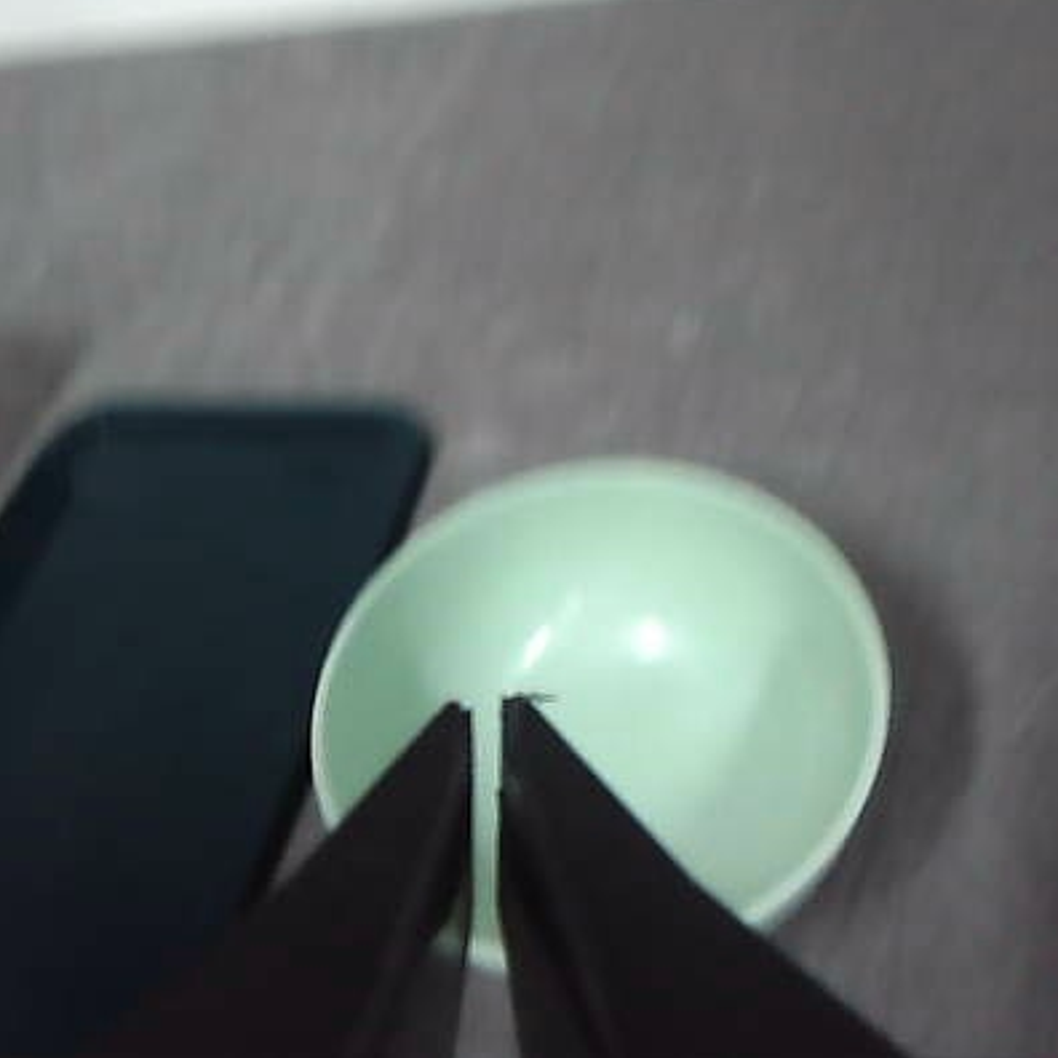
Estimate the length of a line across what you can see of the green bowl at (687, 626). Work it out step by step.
True span ~ 14.0 cm
Opposite edges: (314, 751), (886, 659)
Apparent span = sqrt((886 - 314)**2 + (751 - 659)**2) = 579 px
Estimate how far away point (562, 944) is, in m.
0.080
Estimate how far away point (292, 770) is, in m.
0.350
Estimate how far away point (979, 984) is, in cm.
27.3
